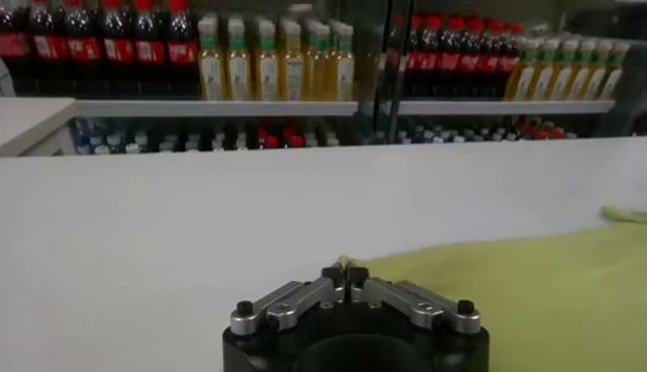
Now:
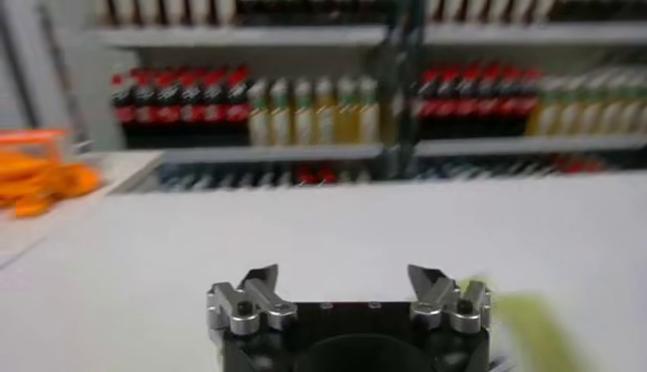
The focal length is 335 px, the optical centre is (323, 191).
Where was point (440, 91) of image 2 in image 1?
[424, 42]
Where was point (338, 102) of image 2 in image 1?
[309, 48]
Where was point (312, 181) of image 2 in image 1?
[275, 144]
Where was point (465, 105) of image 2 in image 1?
[448, 60]
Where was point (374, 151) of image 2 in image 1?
[350, 109]
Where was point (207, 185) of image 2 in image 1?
[144, 148]
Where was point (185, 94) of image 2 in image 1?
[107, 24]
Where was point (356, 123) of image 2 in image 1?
[330, 75]
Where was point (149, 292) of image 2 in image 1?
[70, 342]
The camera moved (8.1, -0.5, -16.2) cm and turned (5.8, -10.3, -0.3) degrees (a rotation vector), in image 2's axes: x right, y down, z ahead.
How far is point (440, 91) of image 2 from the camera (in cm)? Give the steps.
Match in image 1: (424, 42)
Lens distortion: small
With the camera's turn undone = (424, 42) rotated by (-5.8, 10.3, 0.3) degrees = (489, 73)
Parallax in x = 489 - 440 = 49 px
Pixels from centre = 489 - 323 = 166 px
Depth = (focal length * move right - pixels from centre * move ahead) / parallax = (335 * 8.1 - 166 * (-16.2)) / 49 = (2713.5 - (-2689.2)) / 49 = 5402.7 / 49 = 110.3 cm
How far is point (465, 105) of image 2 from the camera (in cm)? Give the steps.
Match in image 1: (448, 60)
Lens distortion: small
With the camera's turn undone = (448, 60) rotated by (-5.8, 10.3, 0.3) degrees = (517, 89)
Parallax in x = 517 - 465 = 52 px
Pixels from centre = 517 - 323 = 194 px
Depth = (focal length * move right - pixels from centre * move ahead) / parallax = (335 * 8.1 - 194 * (-16.2)) / 52 = (2713.5 - (-3142.8)) / 52 = 5856.3 / 52 = 112.6 cm
